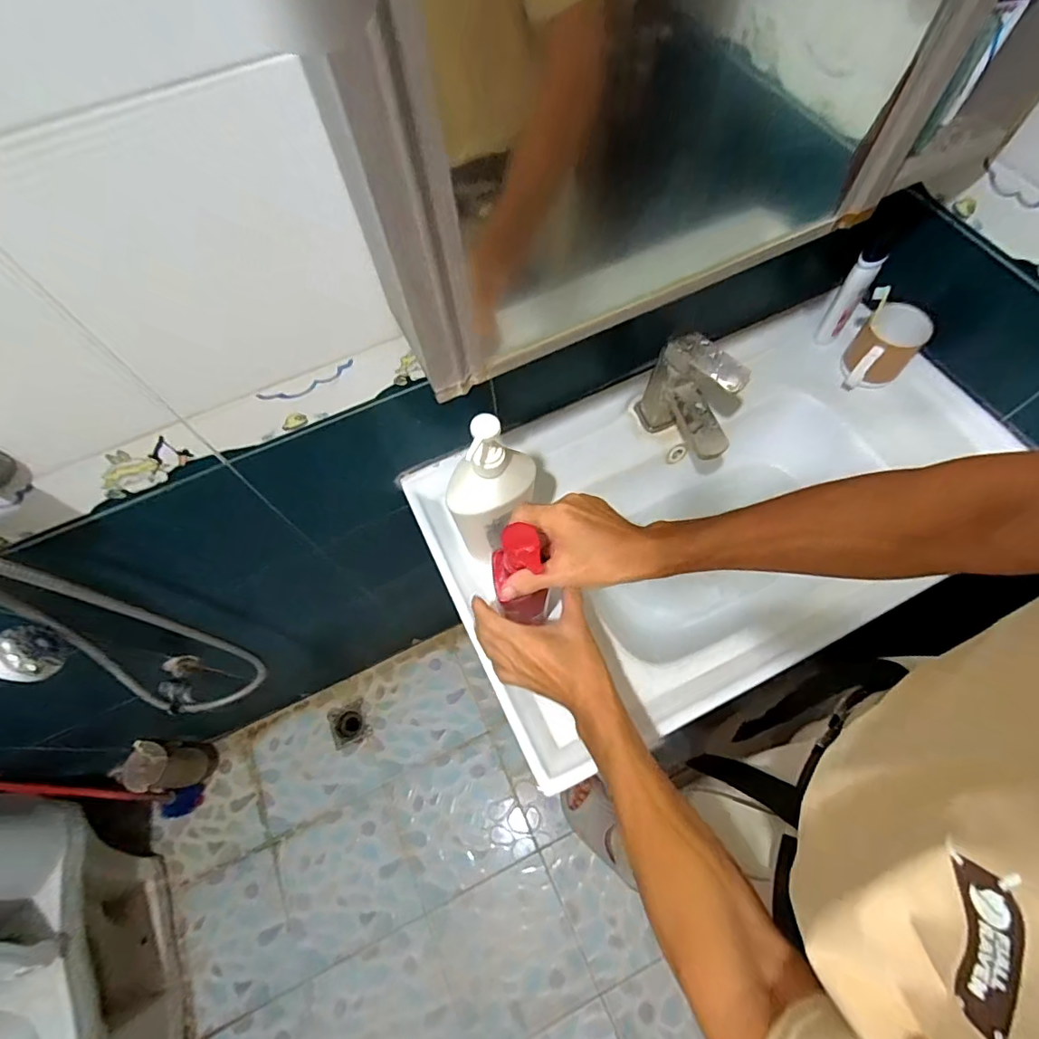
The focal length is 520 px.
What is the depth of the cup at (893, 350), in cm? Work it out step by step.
Opposite edges: (917, 307), (845, 388)
Actual size: about 16.0 cm
Apparent size = sqrt((917 - 845)^2 + (388 - 307)^2) = 108 px
Depth = focal length * actual size / apparent size = 520 * 16.0 / 108 = 77.0 cm
